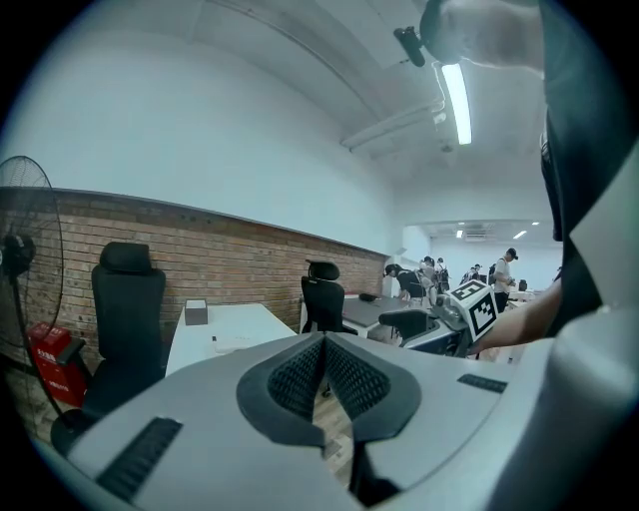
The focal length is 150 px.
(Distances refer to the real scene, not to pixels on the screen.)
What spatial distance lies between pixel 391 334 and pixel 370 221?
1886mm

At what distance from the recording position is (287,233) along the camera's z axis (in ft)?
4.750

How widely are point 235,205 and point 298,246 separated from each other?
729mm

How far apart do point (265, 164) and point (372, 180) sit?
195.9 cm

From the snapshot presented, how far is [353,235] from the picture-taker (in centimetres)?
202.7

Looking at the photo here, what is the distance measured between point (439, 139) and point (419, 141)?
1.055ft

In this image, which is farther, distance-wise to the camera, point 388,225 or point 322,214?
point 388,225

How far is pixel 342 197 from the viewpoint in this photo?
1845 mm

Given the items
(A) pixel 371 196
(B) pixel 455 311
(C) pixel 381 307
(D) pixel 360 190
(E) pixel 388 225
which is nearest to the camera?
(B) pixel 455 311

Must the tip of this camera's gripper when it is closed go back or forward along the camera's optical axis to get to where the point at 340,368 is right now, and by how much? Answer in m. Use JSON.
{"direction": "back", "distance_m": 0.027}

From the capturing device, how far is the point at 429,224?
100.29 inches

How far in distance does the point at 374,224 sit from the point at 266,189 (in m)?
1.865

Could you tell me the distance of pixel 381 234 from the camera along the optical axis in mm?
2628

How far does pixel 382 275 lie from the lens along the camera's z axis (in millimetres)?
3010

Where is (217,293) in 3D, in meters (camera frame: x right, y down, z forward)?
(-0.825, 0.278, 1.015)

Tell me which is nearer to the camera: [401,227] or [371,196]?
[371,196]

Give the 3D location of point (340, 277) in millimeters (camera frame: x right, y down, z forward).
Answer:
(238, 273, 2044)

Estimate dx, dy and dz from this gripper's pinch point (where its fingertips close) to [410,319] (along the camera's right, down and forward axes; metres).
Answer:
(0.167, 0.071, 0.156)

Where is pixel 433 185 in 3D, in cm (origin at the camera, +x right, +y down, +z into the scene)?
(220.1, -146.3, 245.2)

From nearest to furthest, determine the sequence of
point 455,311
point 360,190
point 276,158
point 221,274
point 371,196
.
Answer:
point 455,311
point 221,274
point 276,158
point 360,190
point 371,196

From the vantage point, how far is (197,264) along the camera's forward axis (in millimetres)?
916

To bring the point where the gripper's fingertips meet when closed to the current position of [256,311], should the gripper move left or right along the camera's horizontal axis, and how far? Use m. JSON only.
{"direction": "left", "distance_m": 0.509}

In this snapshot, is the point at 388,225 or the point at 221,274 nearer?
the point at 221,274

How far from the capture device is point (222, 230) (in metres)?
1.037

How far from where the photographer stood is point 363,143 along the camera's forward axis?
1767 mm

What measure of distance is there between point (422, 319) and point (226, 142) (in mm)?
1514

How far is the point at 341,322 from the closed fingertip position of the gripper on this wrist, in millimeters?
1158
